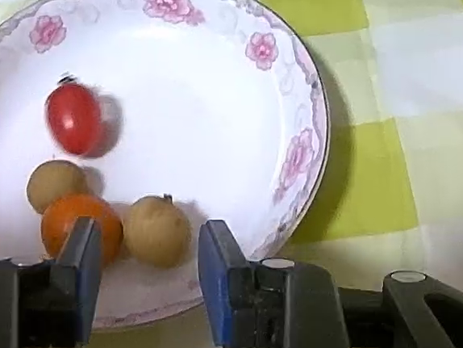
If the photo were rotated 180 degrees, would the red cherry tomato at pixel (x=71, y=106) be to the left or right of the small tan-green fruit at pixel (x=156, y=231)?
1: left
2: right
=> 2: right
From the camera's view, which side of the small tan-green fruit at pixel (x=156, y=231) should I push, left or right, to slide it away from the red cherry tomato at pixel (x=71, y=106)?
1: right
2: left
=> 2: left
